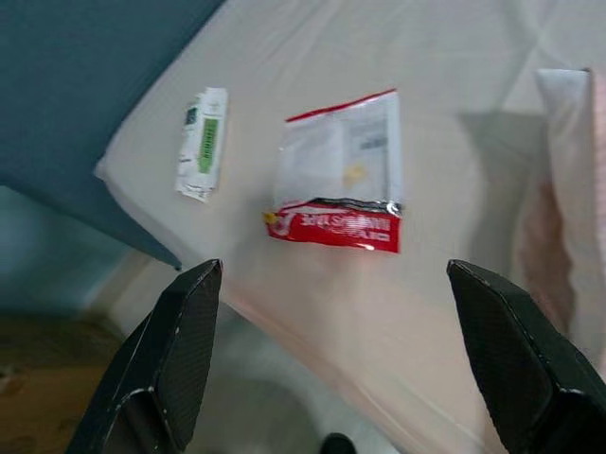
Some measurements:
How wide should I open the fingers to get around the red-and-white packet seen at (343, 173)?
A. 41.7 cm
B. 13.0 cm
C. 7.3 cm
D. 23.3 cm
B. 13.0 cm
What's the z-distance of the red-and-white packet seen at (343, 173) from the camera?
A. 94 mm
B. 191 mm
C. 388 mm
C. 388 mm
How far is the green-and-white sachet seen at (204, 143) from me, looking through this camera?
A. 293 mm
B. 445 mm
B. 445 mm
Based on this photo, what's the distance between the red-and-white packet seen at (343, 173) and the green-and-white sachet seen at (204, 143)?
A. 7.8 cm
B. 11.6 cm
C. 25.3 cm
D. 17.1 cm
D. 17.1 cm
